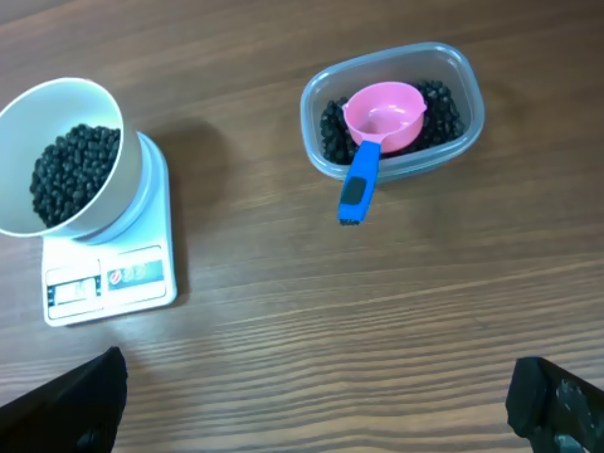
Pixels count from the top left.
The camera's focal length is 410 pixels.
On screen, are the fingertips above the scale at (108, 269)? Nope
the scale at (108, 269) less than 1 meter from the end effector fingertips Yep
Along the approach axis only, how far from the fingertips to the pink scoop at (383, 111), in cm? Approx. 35.1 centimeters
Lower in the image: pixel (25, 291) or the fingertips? The fingertips
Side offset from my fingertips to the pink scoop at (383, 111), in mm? 57 millimeters right
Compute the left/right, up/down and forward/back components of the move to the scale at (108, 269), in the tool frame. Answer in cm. 23.2 centimeters left; 15.2 centimeters down; 30.2 centimeters forward
